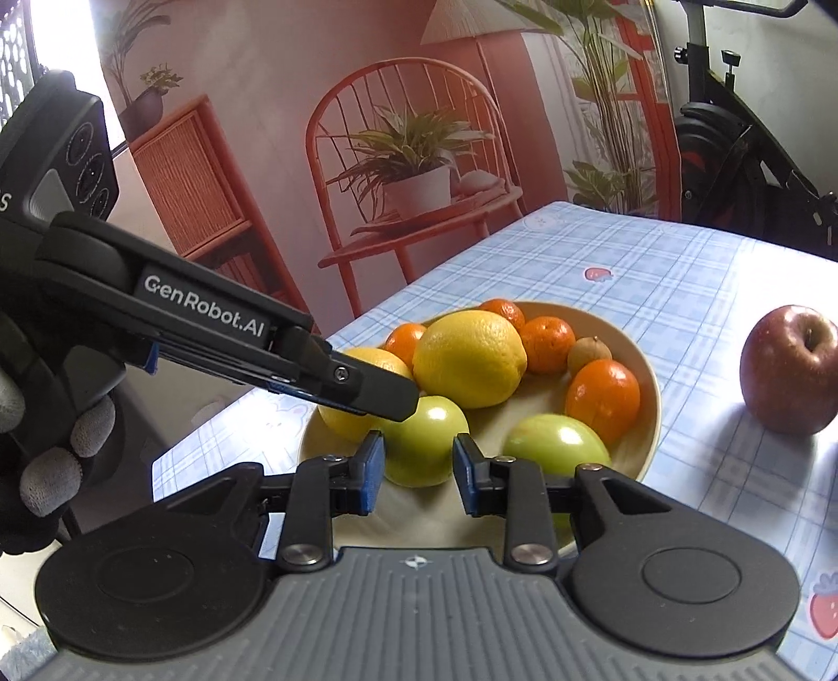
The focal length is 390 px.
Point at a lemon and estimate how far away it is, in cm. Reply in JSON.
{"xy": [470, 358], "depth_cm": 20.0}
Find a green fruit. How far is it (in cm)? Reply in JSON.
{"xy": [417, 445], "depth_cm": 14.1}
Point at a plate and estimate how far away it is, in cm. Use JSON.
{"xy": [408, 518], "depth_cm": 18.1}
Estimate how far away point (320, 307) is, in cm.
84.6
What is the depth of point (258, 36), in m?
0.541
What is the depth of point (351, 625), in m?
0.042
